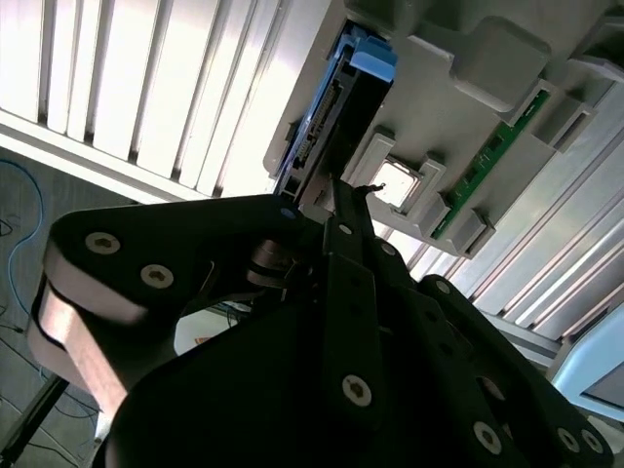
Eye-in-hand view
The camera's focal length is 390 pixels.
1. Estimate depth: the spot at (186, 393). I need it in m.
About 0.060 m.
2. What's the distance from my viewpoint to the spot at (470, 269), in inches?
About 14.8 in.
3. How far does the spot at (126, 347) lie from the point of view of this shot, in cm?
About 7.3 cm.
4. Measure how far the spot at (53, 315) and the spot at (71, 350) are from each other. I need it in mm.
About 8 mm.
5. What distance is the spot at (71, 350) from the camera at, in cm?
About 7.9 cm.
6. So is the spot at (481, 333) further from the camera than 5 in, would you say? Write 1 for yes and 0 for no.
0
